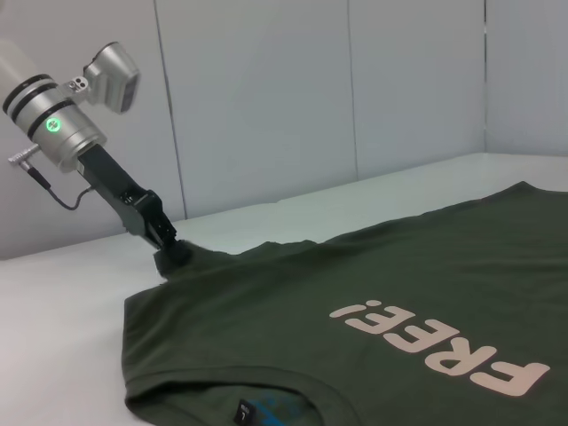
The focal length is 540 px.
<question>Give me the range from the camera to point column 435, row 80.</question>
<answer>118.7 cm</answer>
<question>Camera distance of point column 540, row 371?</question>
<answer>34.5 cm</answer>
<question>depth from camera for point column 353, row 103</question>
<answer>108.9 cm</answer>
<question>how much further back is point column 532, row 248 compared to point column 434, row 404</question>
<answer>26.0 cm</answer>
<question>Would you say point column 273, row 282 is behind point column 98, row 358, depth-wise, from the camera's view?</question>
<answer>yes</answer>
